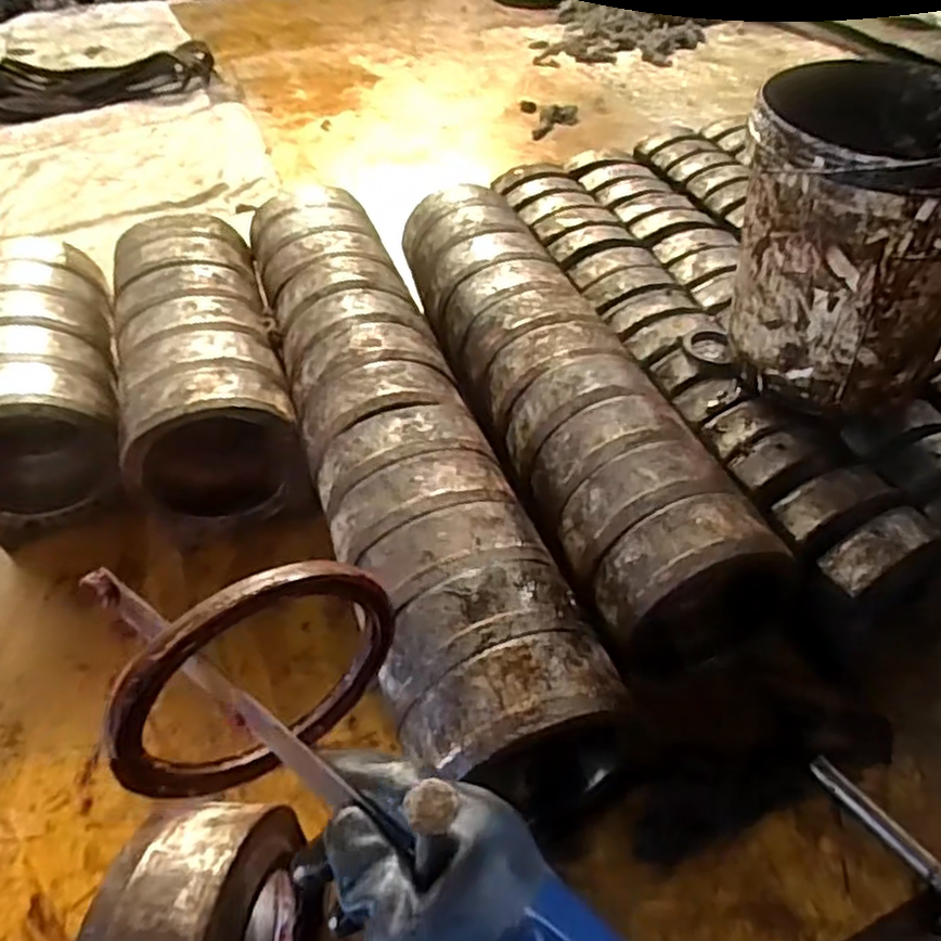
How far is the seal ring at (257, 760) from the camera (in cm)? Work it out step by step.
Edges: (107, 761), (388, 596)
Physical span ≈ 18.0 cm
Span in pixels = √((388 - 107)² + (761 - 596)²) = 326 px
Focal length ≈ 760 px
Distance = focal length × physical span / span in pixels = 760 × 18.0 / 326 = 42.0 cm
